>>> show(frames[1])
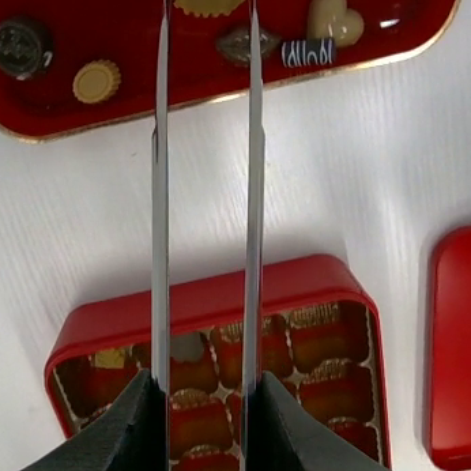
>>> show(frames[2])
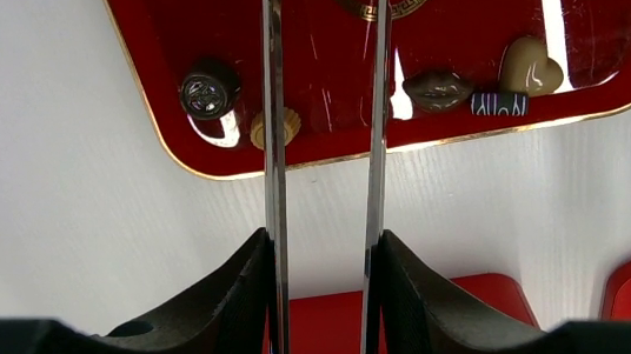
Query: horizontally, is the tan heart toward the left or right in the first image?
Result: Right.
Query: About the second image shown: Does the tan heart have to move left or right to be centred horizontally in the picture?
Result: Left.
